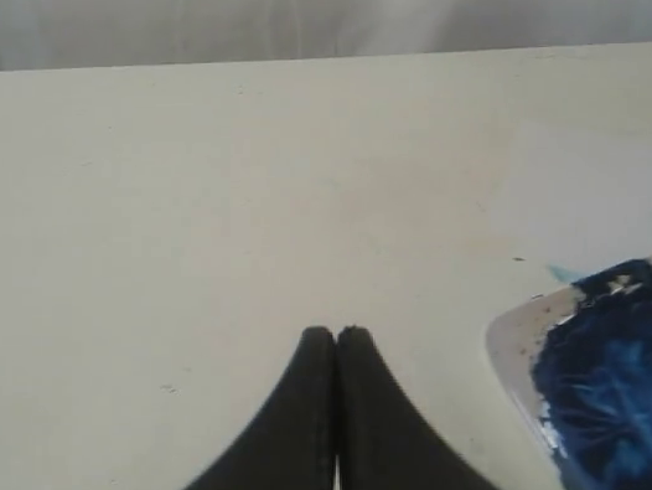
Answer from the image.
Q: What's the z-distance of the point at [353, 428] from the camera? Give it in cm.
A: 8.4 centimetres
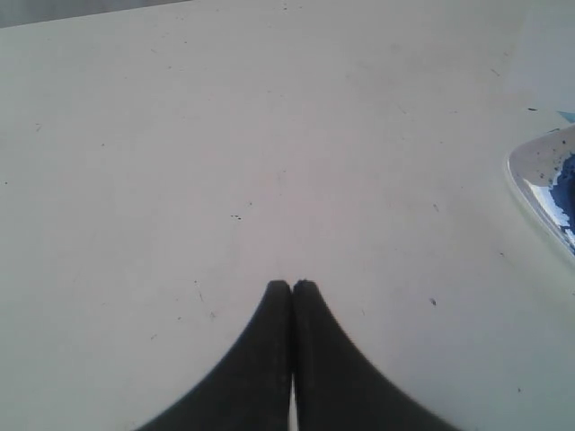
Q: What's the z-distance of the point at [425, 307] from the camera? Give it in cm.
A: 24.2 centimetres
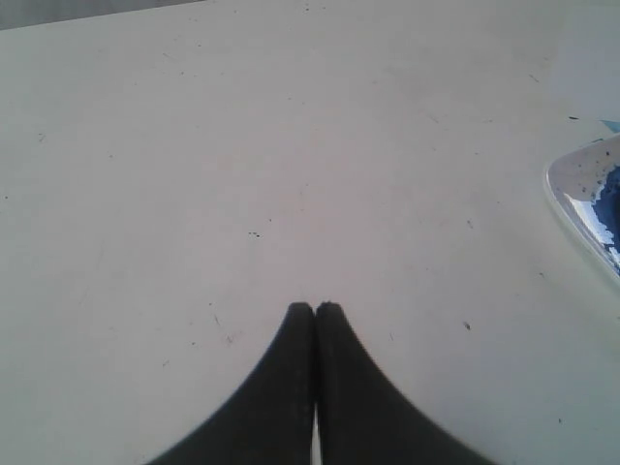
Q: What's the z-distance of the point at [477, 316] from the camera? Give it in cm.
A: 24.8 centimetres
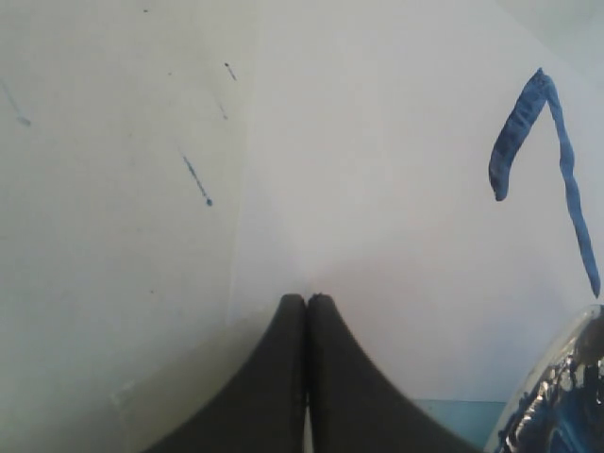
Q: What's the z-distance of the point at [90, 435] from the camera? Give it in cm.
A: 9.4 centimetres
